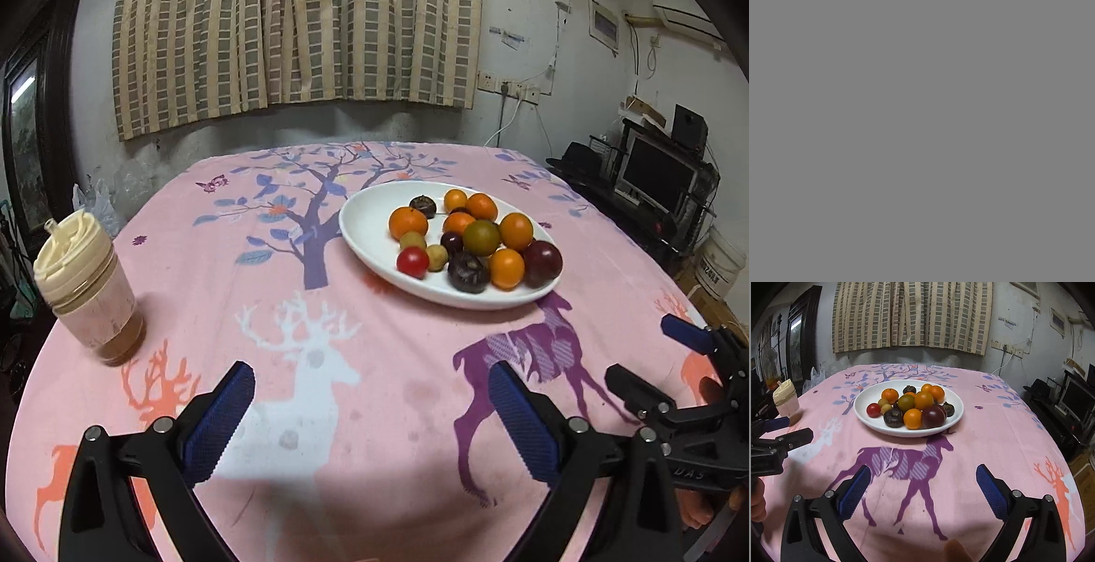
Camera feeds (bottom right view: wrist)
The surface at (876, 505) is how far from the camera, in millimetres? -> roughly 143 millimetres
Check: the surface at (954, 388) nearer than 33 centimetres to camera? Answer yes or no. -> no
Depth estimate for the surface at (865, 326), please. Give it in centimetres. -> roughly 84.2 centimetres
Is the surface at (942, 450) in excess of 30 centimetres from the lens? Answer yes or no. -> no
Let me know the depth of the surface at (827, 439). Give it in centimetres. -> roughly 22.4 centimetres
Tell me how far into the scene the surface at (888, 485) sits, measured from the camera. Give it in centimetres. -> roughly 17.0 centimetres
